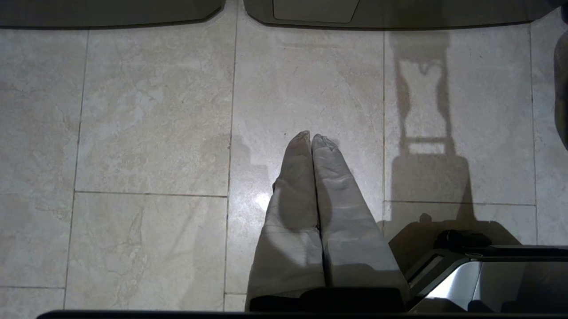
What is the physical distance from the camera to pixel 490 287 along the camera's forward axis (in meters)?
0.372

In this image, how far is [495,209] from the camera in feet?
2.050

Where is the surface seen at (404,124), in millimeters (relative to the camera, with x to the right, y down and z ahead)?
(264, -80, 640)

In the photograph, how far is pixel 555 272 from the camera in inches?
14.61

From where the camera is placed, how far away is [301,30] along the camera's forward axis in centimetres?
65.7

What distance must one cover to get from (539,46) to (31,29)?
112.8 cm

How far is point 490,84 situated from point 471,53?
3.19 inches

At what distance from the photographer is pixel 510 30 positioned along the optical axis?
2.155 ft

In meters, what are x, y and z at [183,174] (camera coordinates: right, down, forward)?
(-0.216, 0.028, 0.636)

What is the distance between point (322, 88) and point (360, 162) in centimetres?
18.3

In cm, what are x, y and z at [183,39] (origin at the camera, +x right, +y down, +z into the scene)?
(-22.4, -27.4, 65.6)

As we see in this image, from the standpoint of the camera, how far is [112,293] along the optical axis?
0.621 meters

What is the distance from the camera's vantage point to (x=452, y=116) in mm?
640

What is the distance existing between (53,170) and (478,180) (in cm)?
92.6

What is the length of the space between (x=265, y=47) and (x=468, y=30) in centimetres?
45.9

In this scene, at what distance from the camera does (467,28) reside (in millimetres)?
651

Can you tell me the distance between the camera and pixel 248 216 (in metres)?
0.629

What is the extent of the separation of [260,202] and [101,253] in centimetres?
35.9
